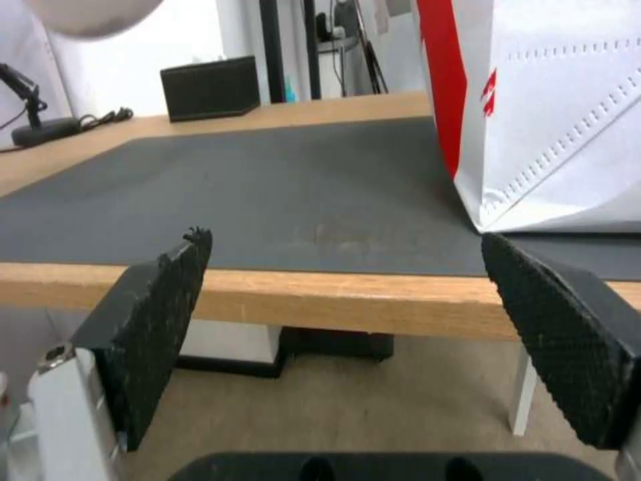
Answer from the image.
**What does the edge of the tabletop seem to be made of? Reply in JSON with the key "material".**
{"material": "wood"}

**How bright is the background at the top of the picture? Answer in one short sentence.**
The background at the top is very bright, with some white areas looking washed out.

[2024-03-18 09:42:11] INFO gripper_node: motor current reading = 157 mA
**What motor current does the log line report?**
157 mA

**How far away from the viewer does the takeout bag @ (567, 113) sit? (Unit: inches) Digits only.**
8.6

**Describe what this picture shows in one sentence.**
A gripper's two dark, textured fingers are open in front of a table with a dark grey surface, where a white and red bag stands on the right and a black box-like object sits toward the back.

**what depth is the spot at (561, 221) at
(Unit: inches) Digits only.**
9.5

